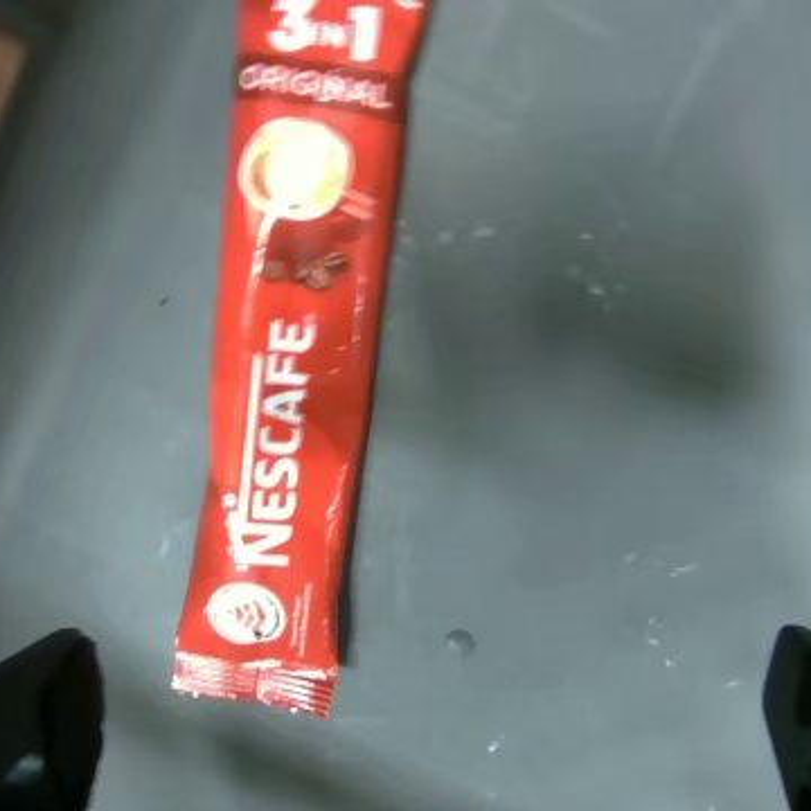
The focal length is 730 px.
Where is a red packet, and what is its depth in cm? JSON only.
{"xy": [325, 48], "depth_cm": 12.2}
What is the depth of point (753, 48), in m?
0.129
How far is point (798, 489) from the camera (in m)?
0.148
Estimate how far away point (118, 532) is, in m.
0.150
